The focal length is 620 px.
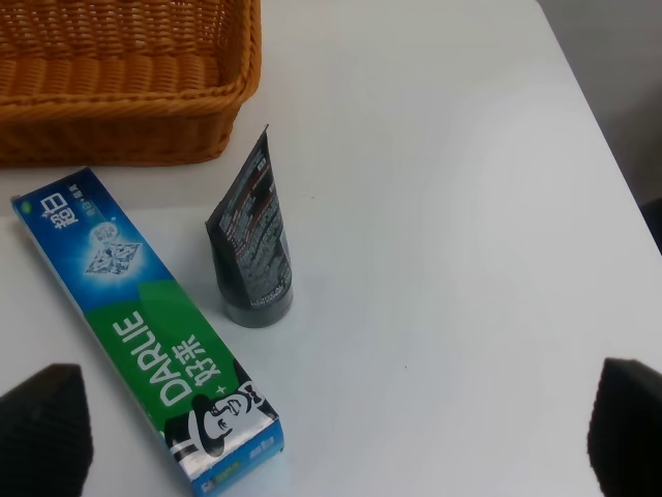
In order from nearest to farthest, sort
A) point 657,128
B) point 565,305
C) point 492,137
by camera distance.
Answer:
point 565,305
point 492,137
point 657,128

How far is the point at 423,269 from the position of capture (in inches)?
17.72

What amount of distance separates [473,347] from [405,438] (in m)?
0.078

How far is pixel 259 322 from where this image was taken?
0.412m

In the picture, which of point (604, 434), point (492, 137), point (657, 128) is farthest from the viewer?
point (657, 128)

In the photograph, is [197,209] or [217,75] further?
[217,75]

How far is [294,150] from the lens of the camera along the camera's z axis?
52.1 cm

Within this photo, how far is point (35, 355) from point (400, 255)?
10.03 inches

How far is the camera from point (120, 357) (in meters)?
0.360

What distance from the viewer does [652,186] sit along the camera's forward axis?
108.1 cm

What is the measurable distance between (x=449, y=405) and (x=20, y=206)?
0.312 meters

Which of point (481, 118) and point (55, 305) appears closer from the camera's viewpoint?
point (55, 305)

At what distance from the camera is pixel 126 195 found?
0.488 metres

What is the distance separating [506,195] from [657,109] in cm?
58.7

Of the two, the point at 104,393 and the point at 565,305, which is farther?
the point at 565,305

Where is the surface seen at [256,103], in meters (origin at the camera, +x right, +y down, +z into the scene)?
(-0.065, -0.132, 0.555)

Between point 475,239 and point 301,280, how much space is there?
0.134m

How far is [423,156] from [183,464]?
1.019ft

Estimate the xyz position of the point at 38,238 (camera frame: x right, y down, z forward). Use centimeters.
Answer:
(-18.9, -0.9, 40.9)

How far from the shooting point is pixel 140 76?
547 mm

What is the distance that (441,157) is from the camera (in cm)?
51.7

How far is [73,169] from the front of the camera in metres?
0.501

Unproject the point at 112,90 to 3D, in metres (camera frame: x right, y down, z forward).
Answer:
(-0.186, -0.138, 0.538)
